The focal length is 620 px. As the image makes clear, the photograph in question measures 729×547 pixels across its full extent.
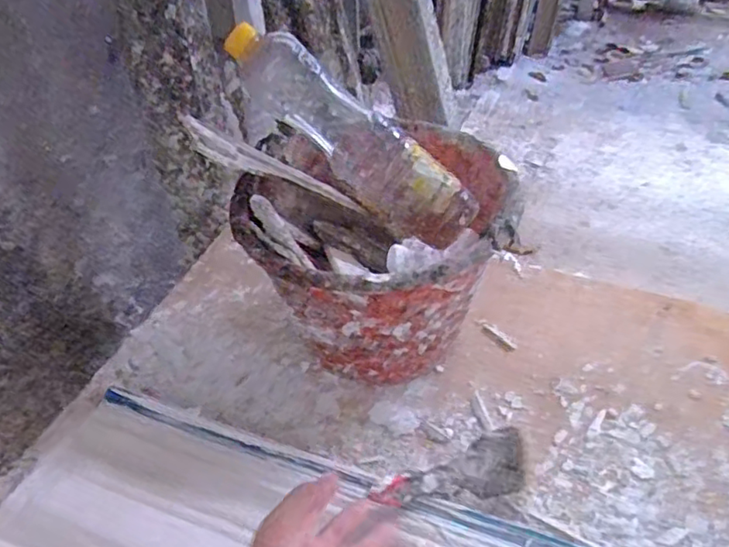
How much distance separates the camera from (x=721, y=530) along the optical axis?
0.565 metres

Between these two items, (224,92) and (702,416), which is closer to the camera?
(702,416)

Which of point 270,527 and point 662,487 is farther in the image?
point 662,487

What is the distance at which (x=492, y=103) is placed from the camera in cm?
267.9

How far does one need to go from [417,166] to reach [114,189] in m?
0.624

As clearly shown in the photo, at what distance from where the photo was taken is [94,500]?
1.753 feet

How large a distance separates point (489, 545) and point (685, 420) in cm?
28.6

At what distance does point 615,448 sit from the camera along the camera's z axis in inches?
24.77

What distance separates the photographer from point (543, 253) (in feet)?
6.366

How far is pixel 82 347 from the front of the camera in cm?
100.8

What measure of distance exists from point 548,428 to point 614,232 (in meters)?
1.589

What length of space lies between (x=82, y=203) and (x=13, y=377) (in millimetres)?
275

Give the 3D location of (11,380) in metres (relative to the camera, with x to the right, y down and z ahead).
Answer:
(-0.500, 0.152, 0.878)

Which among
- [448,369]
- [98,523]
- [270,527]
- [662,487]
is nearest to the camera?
[270,527]

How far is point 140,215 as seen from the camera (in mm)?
1095

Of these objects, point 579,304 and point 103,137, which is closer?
point 579,304

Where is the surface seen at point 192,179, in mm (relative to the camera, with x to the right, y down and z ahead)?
(-244, -133, 880)

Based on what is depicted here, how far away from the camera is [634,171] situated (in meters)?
2.357

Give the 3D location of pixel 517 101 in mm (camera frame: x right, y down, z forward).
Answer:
(663, -746, 2697)

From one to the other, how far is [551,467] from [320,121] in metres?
0.414

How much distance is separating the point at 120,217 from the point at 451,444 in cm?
70.6

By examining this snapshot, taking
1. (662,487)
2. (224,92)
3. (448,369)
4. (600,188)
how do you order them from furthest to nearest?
(600,188) > (224,92) > (448,369) > (662,487)

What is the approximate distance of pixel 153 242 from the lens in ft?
3.740
